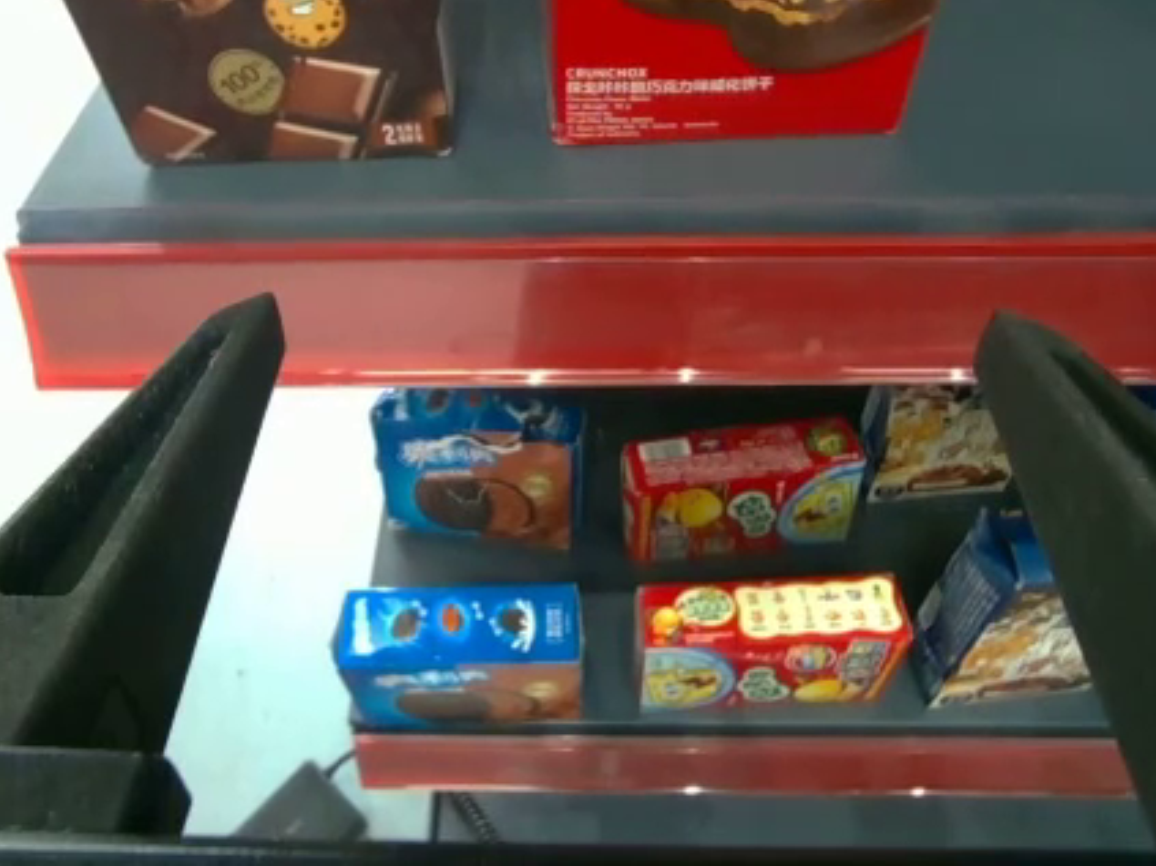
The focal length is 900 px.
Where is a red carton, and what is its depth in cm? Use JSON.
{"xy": [791, 637], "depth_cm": 48.2}
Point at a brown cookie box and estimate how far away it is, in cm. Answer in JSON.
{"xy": [203, 56], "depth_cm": 22.1}
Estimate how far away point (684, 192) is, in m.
0.229
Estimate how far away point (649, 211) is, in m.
0.228
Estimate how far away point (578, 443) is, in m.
0.571
